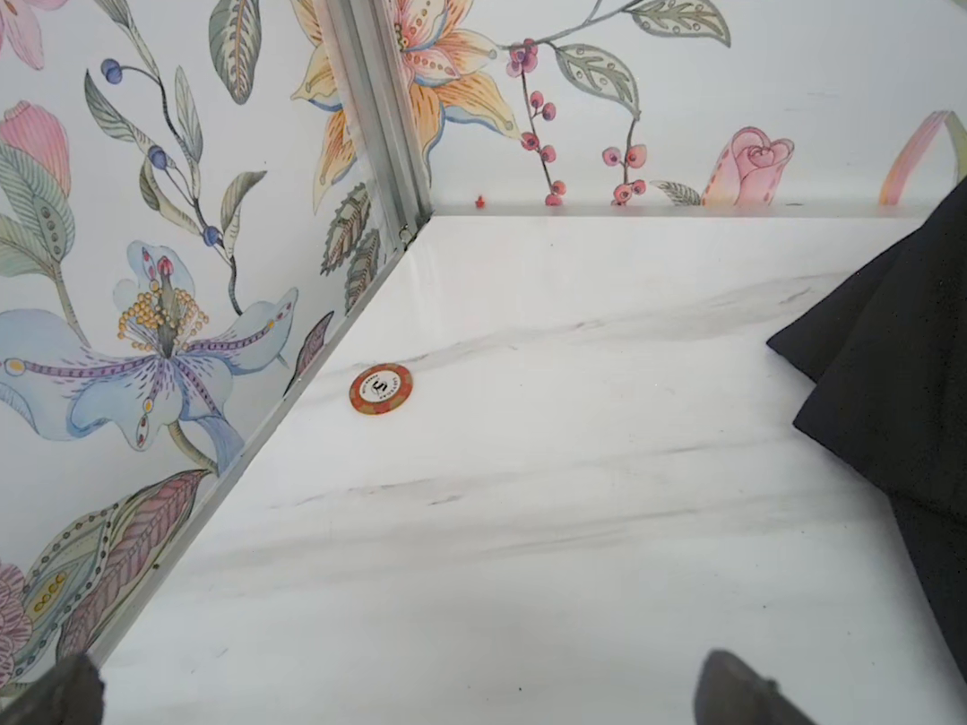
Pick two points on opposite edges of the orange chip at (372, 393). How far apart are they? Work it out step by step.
Actual span ≈ 4.0 cm
Endpoints: (351, 404), (410, 374)
Span in pixels = √((410 - 351)² + (404 - 374)²) = 66 px
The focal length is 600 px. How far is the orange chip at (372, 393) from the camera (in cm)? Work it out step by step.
Depth = focal length · actual span / span in pixels = 600 · 4.0 / 66 = 36.4 cm
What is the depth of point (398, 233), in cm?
57.3
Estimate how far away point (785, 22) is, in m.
0.377
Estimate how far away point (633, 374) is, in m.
0.326
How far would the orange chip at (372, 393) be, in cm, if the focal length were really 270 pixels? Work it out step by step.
Depth = focal length · actual span / span in pixels = 270 · 4.0 / 66 = 16.4 cm
